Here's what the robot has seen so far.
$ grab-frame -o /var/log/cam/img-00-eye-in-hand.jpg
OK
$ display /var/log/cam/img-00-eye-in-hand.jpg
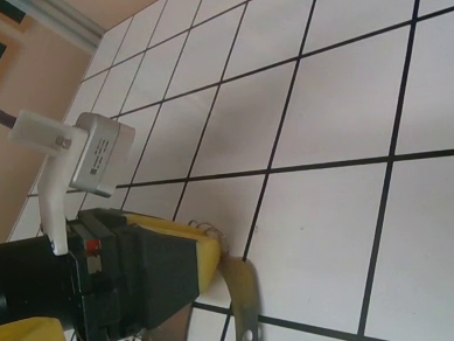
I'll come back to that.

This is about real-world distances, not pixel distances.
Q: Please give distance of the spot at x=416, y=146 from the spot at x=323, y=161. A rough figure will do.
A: 6 cm
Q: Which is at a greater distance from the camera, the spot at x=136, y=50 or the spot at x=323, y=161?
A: The spot at x=136, y=50
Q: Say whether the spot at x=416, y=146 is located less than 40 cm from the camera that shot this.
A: Yes
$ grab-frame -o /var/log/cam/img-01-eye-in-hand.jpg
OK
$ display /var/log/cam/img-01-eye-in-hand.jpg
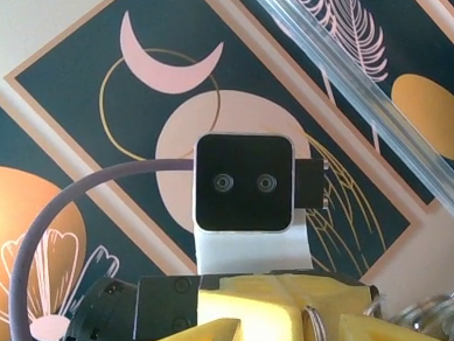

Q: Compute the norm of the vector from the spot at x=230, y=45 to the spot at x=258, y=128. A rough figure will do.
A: 15 cm
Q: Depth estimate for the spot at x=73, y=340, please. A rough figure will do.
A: 24 cm
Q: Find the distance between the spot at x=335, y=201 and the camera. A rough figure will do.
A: 77 cm
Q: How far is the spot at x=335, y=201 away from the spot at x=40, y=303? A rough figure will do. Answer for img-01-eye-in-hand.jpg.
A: 48 cm
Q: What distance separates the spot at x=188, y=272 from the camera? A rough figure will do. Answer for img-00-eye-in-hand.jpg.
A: 28 cm
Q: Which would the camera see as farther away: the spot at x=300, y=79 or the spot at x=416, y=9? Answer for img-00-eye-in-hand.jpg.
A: The spot at x=300, y=79
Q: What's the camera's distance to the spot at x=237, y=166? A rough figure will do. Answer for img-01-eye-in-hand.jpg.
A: 19 cm
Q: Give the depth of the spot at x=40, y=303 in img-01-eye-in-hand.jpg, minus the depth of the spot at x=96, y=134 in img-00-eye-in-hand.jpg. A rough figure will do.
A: 46 cm
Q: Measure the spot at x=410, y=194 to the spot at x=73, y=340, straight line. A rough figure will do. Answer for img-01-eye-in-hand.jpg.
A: 67 cm
